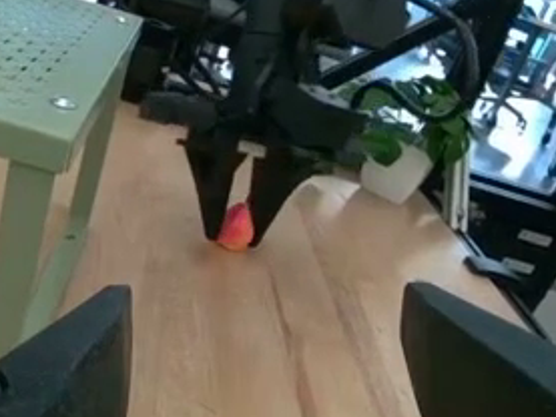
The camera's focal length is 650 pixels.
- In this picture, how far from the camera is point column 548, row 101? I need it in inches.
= 166.2
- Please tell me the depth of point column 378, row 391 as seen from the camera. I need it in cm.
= 40.5
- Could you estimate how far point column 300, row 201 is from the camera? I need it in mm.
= 635
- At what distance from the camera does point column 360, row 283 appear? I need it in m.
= 0.527
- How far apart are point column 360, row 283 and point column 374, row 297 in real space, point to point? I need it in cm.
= 1.7
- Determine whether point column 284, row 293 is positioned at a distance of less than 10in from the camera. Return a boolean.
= false
